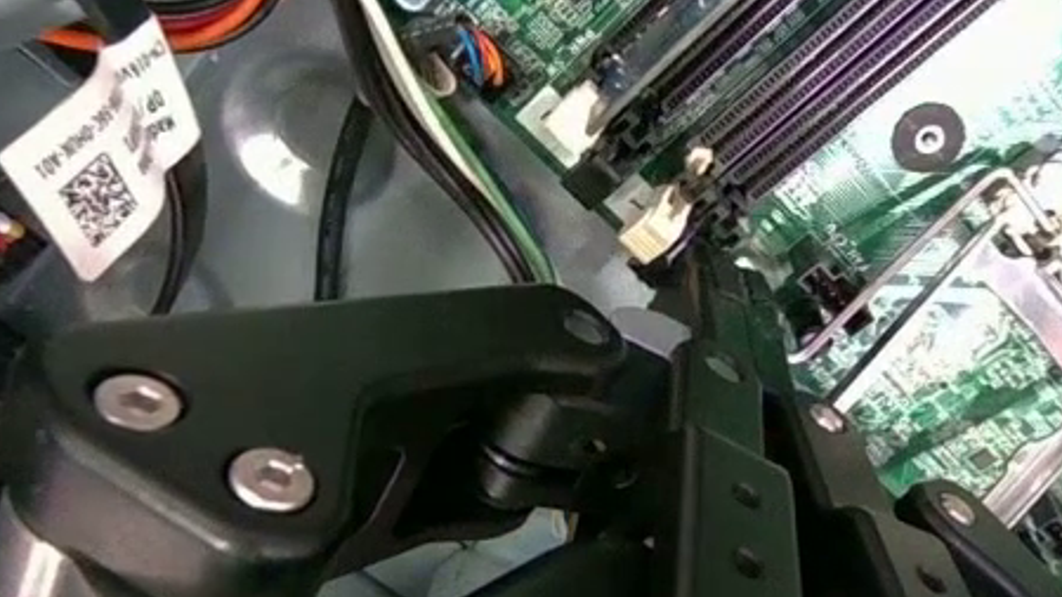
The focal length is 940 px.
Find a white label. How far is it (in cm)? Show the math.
Position in the image: (90, 163)
Edge pixels: (69, 99), (164, 194)
Size in pixels = √((164 - 69)² + (194 - 99)²) = 134 px
Physical size ≈ 1.2 cm
Depth = focal length × physical size / size in pixels = 940 × 1.2 / 134 = 8.4 cm
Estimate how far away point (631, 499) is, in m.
0.10
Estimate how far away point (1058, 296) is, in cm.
16.3
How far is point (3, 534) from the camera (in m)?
0.07
